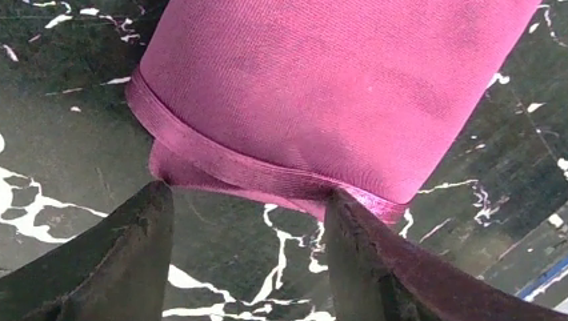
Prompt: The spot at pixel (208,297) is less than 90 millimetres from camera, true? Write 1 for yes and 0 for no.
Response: 0

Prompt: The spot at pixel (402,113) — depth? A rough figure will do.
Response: 148 millimetres

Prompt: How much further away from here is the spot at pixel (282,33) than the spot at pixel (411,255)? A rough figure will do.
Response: 21 millimetres

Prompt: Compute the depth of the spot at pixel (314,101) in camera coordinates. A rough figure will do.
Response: 133 millimetres

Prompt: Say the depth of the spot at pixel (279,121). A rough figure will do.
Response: 132 millimetres

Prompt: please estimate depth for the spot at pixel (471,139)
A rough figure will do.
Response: 227 millimetres

